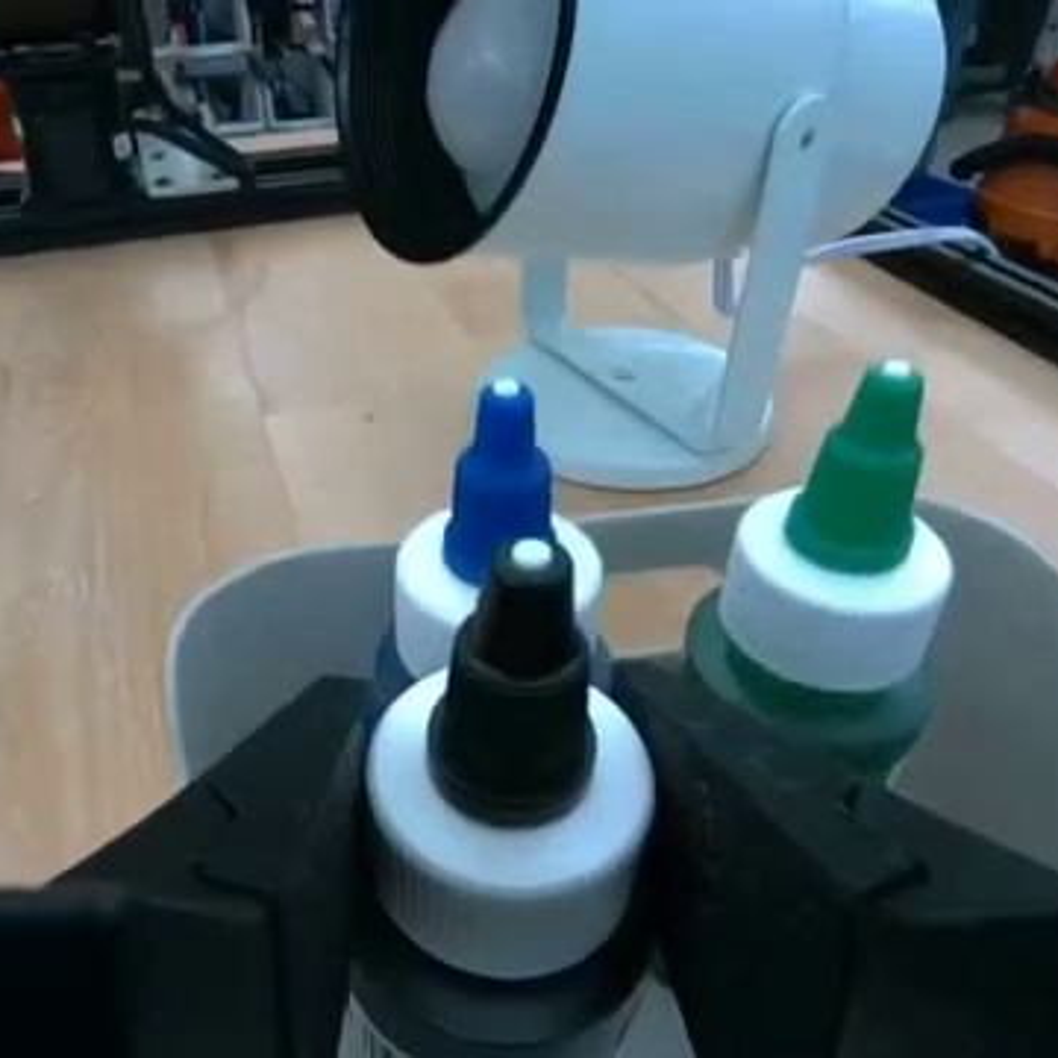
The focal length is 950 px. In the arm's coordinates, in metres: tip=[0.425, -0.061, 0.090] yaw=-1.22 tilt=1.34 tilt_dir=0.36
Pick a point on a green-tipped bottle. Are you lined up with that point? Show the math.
Green-tipped bottle: at (818, 621)
Where the gripper would land if lowered straight down: below the picture
Offset right in the picture ≈ 0.042 m
Offset up in the picture ≈ 0.013 m
Picture right, in the arm's axes = (cos(yaw), sin(yaw)) = (cos(-1.22), sin(-1.22)) = (0.344, -0.939)
Picture up, in the arm's axes = (-sin(yaw), cos(yaw)) = (0.939, 0.344)
Move = offset right × picture right + offset up × picture up = 0.042 × (0.344, -0.939) + 0.013 × (0.939, 0.344) = (0.027, -0.035) m
Goal = tip + move = (0.425, -0.061) + (0.027, -0.035) = (0.452, -0.096) m
Distance to move = √(0.027² + (-0.035)²) = 0.044 m
Lined up (within 0.02 m)? 0.044 ≥ 0.02, so no
